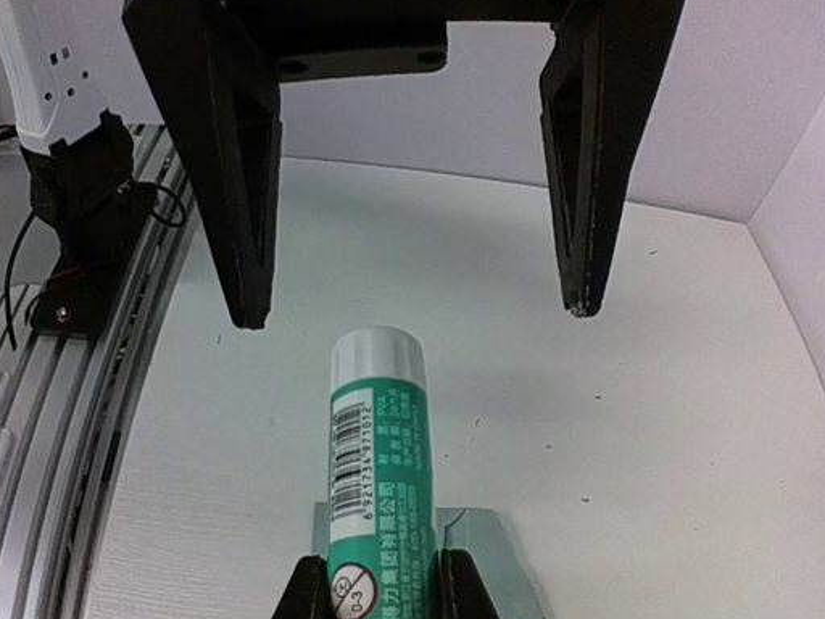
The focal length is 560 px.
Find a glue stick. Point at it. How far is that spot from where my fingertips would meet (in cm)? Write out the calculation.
Where the fingertips would meet: at (384, 582), depth: about 9.3 cm
Glue stick: at (384, 560), depth: about 8.1 cm
Forward = object depth - fingertip depth = 8.1 - 9.3 = -1.2 cm
Right of the fingertips: about 0.0 cm
Down from the fingertips: about -1.1 cm
Distance = sqrt(forward^2 + right^2 + down^2) = sqrt((-1.2)^2 + 0.0^2 + (-1.1)^2) = 1.6 cm
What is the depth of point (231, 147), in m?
0.11
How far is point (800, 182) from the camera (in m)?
0.57
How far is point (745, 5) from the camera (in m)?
0.45
